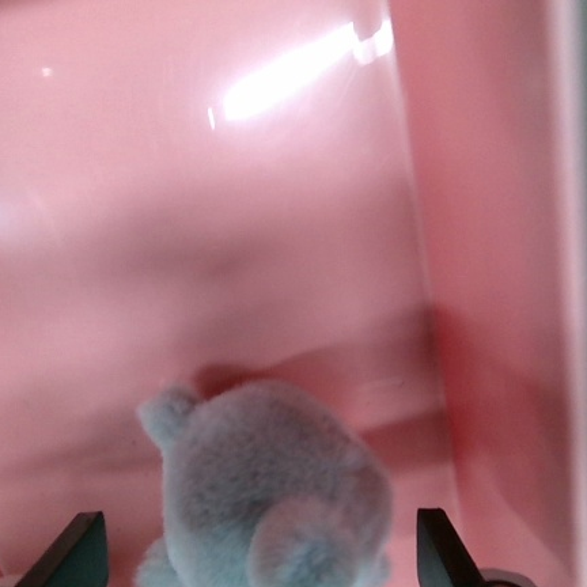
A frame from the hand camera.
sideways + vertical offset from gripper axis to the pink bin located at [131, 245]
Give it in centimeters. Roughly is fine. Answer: 5 centimeters left; 9 centimeters up
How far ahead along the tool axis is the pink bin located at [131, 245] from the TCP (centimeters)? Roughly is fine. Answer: 4 centimeters
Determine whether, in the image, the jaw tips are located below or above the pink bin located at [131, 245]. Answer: below
